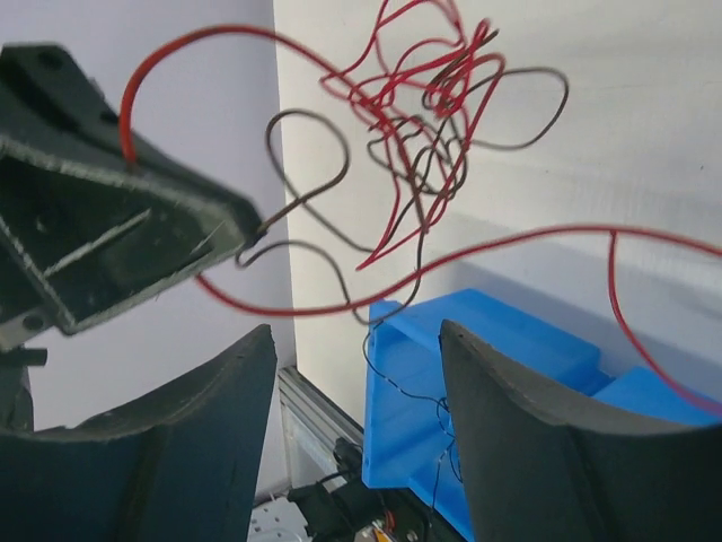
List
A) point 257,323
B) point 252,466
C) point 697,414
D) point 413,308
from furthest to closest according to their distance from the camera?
1. point 257,323
2. point 413,308
3. point 697,414
4. point 252,466

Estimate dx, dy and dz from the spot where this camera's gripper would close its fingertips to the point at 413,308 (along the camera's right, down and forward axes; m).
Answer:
(0.043, 0.008, 0.207)

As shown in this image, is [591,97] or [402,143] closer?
[591,97]

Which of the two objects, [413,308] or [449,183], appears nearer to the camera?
[413,308]

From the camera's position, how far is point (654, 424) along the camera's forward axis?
0.07m

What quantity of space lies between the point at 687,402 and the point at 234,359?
289 millimetres

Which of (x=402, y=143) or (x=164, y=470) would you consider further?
(x=402, y=143)

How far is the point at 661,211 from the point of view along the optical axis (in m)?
0.28

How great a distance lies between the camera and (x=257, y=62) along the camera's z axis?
2.190 ft

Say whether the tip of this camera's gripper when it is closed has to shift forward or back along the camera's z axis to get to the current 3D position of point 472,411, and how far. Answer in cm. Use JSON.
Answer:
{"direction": "back", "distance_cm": 4.1}

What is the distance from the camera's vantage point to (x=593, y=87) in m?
0.29

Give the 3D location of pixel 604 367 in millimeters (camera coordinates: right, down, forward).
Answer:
(181, 68, 326)

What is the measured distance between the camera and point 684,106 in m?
0.25

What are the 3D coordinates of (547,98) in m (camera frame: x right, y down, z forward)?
(0.135, -0.130, 0.318)

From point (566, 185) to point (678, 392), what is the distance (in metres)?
0.16

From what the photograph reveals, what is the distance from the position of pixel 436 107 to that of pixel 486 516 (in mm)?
373

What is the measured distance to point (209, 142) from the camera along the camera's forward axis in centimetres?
65.9

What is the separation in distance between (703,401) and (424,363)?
0.21 m

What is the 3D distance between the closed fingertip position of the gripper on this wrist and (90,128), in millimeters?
118

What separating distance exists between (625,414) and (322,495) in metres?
0.58

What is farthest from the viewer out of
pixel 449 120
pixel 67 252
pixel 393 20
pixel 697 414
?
pixel 393 20

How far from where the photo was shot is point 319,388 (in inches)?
28.83

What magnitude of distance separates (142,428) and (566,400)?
7.2cm

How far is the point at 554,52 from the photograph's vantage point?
0.31m

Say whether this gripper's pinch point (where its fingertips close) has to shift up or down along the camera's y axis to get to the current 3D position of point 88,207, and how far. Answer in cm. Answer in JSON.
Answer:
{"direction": "up", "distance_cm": 4.2}

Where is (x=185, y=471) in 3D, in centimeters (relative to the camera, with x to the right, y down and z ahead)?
(-2.9, 3.2, 7.2)

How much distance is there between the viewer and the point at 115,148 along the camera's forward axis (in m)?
0.15
